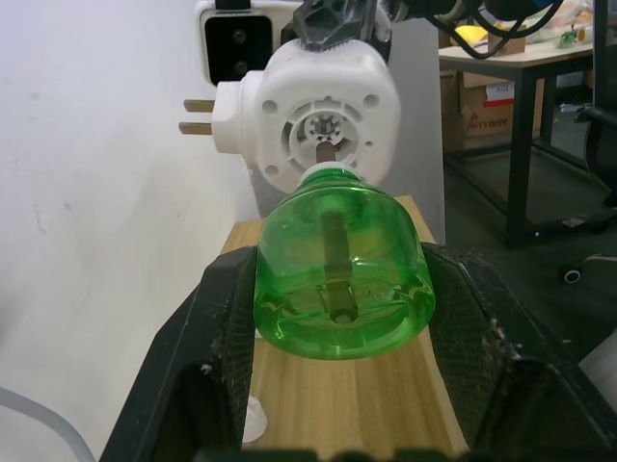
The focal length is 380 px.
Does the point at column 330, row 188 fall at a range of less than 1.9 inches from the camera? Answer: No.
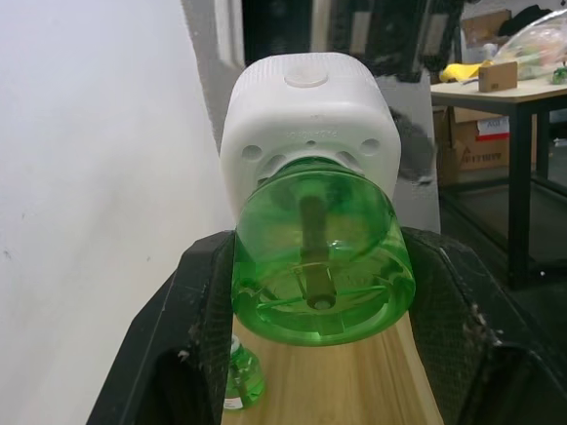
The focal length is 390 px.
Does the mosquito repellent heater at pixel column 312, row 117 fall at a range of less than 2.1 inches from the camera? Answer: No.
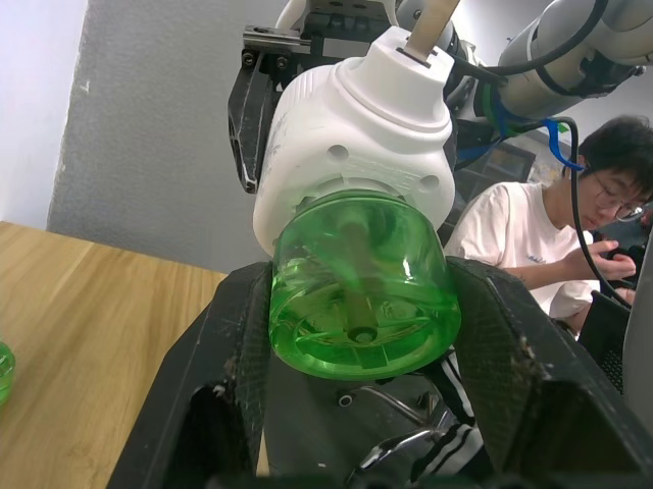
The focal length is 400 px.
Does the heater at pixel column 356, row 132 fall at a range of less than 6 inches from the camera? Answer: Yes.
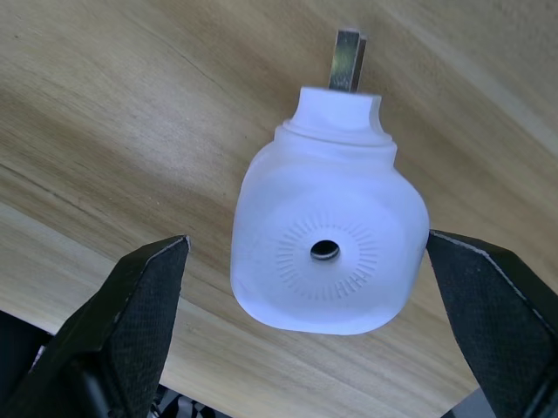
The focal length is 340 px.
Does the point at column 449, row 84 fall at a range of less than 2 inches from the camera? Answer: No.
